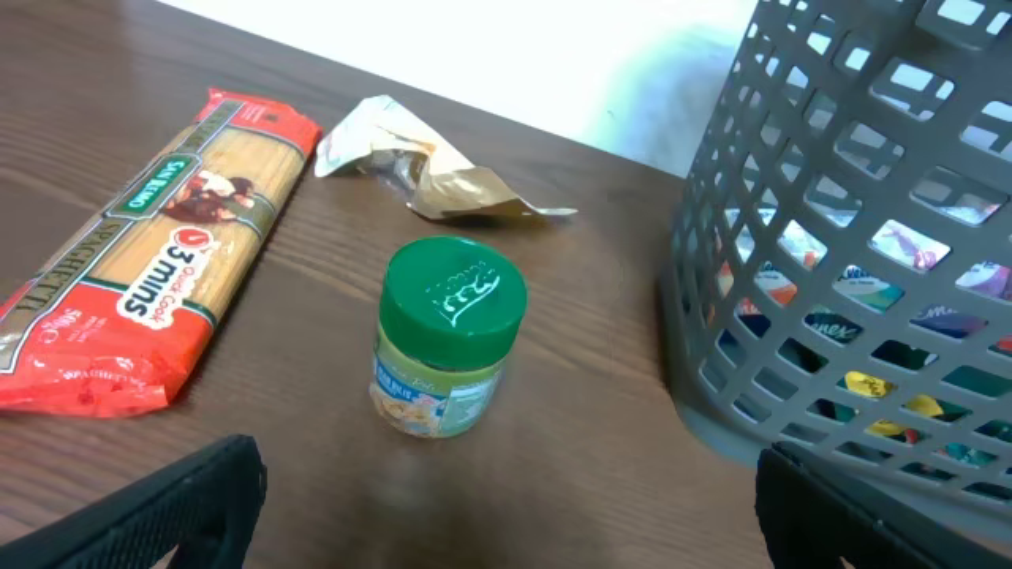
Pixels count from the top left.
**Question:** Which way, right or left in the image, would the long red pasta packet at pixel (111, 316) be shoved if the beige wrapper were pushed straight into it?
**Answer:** left

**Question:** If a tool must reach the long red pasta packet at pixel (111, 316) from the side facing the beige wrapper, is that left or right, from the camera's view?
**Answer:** right

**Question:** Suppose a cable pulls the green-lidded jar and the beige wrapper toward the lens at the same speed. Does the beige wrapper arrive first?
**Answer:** no

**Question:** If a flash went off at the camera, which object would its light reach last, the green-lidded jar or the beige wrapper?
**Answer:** the beige wrapper

